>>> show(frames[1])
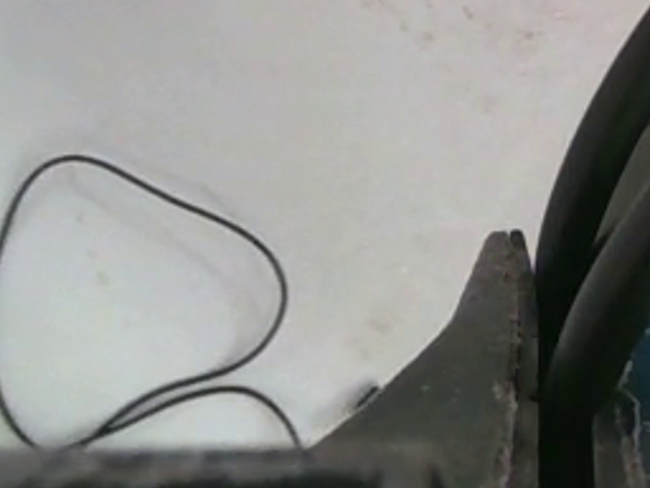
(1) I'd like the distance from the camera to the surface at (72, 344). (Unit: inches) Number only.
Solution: 19.1
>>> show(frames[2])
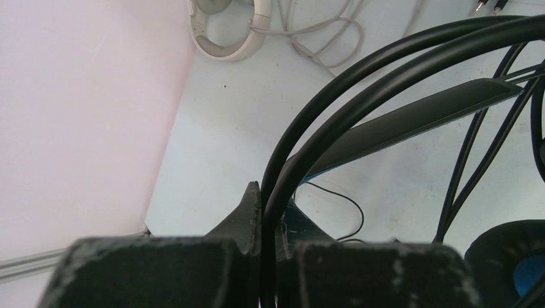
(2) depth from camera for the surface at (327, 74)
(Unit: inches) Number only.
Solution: 16.8
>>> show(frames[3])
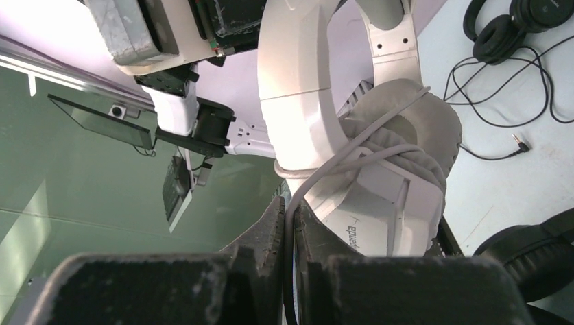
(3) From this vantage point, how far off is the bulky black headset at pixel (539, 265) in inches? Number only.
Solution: 10.6
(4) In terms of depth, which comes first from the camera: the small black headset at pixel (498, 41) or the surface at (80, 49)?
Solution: small black headset at pixel (498, 41)
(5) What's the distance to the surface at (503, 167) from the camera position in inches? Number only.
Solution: 16.0
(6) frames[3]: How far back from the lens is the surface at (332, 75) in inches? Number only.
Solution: 31.6
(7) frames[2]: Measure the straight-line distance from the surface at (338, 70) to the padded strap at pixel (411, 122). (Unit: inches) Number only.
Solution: 13.6
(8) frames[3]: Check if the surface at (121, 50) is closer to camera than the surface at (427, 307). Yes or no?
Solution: no
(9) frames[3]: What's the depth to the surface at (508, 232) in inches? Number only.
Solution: 11.9
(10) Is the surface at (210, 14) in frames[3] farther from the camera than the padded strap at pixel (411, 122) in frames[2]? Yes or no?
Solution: yes
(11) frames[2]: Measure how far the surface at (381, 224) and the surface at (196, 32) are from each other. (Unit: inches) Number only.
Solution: 19.1
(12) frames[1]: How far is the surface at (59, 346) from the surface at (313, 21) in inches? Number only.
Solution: 6.6
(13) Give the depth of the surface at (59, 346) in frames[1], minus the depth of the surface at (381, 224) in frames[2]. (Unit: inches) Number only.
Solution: 4.5
